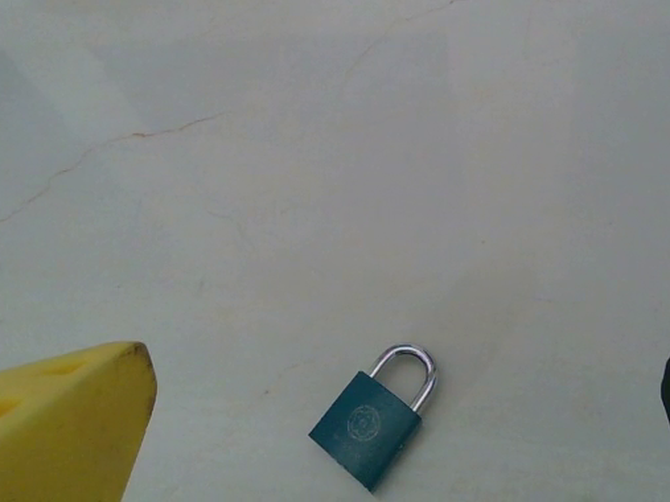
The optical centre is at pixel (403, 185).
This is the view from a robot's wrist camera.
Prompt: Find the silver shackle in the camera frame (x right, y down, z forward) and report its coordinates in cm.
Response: (0.2, 5.4, 17.0)

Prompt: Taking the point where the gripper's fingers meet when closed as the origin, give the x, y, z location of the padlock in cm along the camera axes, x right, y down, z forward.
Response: (-1.2, 3.7, 5.5)

